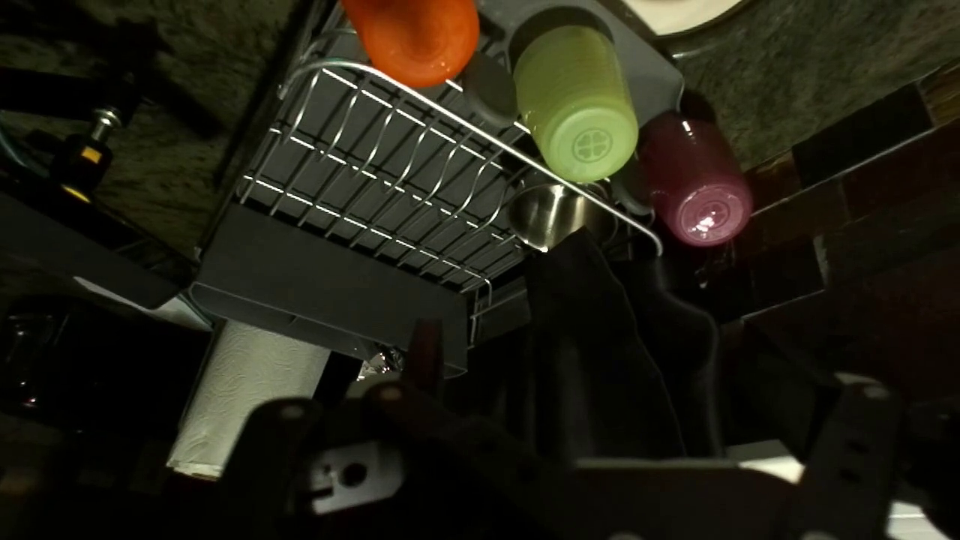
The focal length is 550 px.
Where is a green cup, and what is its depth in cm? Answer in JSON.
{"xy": [578, 115], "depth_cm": 31.0}
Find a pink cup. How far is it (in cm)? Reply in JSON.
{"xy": [701, 199], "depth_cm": 37.8}
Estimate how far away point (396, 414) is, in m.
0.106
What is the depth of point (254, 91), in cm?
50.4
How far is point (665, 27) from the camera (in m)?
0.441
